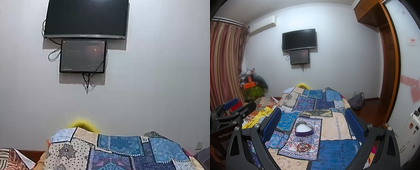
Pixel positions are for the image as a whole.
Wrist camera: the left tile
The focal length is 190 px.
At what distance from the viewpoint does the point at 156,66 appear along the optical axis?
168.7 cm

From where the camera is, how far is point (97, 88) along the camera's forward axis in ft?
5.521

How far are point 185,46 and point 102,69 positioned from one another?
83.3 cm

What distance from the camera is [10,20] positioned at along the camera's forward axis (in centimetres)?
164.2

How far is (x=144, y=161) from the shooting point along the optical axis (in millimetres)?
845

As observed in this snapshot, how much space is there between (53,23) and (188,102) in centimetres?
148.9

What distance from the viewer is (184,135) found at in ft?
5.660

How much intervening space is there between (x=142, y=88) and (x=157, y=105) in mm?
216

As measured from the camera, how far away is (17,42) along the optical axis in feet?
5.416

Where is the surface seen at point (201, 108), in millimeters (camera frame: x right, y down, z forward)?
(985, 222, 1715)

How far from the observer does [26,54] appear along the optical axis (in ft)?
5.434

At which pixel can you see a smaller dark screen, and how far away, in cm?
(83,56), 159.4 cm

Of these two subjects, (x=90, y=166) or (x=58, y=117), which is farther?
(x=58, y=117)

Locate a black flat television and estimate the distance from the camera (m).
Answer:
[86, 15], 1.578 m

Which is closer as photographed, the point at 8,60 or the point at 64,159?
the point at 64,159

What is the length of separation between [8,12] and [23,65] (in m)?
0.621

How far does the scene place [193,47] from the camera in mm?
1689

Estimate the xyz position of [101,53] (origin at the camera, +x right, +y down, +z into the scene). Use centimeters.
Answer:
(-4.0, -27.2, 159.8)

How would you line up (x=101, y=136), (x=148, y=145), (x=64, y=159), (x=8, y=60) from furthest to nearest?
(x=8, y=60)
(x=101, y=136)
(x=148, y=145)
(x=64, y=159)
